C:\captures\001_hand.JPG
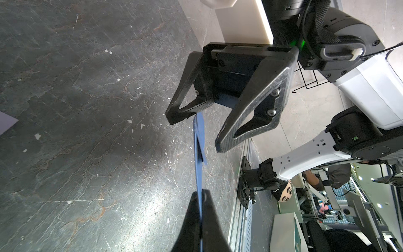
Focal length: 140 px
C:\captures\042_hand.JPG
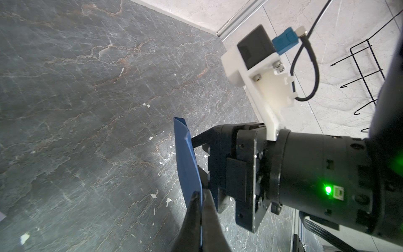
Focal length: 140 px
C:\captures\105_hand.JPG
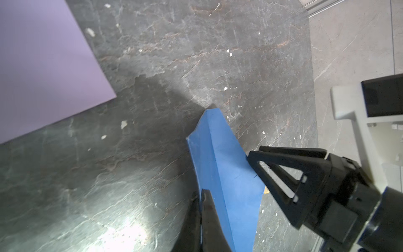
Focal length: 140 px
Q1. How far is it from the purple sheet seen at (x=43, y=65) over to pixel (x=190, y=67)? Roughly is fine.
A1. 118mm

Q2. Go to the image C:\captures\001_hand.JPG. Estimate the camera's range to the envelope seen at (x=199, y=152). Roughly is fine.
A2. 98mm

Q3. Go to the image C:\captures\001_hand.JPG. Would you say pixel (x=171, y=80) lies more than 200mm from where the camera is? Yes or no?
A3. yes

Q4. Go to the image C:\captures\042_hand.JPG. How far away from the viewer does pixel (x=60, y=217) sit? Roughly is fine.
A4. 128mm

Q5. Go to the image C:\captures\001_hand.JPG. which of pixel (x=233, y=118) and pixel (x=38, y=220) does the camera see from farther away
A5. pixel (x=38, y=220)

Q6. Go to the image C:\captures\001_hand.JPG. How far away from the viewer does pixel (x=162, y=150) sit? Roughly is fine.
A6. 290mm

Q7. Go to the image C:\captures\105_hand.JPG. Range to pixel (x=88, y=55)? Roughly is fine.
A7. 105mm

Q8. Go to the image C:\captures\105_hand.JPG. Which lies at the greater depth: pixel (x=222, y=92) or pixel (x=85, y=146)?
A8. pixel (x=222, y=92)

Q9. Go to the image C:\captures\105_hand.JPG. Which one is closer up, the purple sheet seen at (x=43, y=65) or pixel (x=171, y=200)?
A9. the purple sheet seen at (x=43, y=65)

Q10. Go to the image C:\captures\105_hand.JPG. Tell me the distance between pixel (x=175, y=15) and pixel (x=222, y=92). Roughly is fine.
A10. 100mm

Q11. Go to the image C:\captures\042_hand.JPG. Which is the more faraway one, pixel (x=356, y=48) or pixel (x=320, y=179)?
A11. pixel (x=356, y=48)

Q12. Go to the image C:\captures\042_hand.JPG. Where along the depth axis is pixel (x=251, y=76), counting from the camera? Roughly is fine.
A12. 120mm

